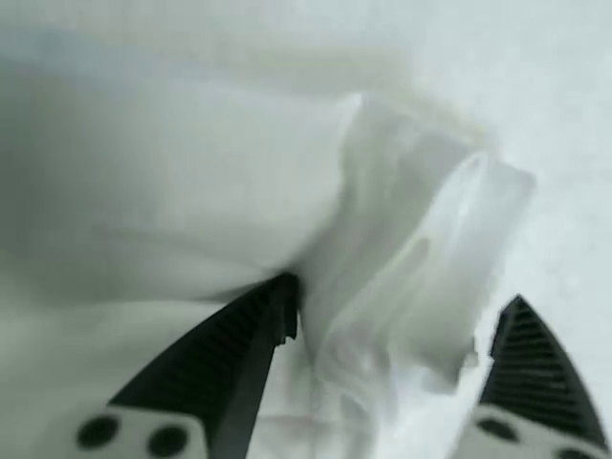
depth at the point at (38, 61)	9.7 cm
depth to the point at (260, 70)	9.7 cm
camera proximity the point at (234, 121) vs the point at (142, 308)	The point at (234, 121)
the point at (24, 116) depth estimate	10.2 cm
the point at (264, 316) camera depth	11.1 cm
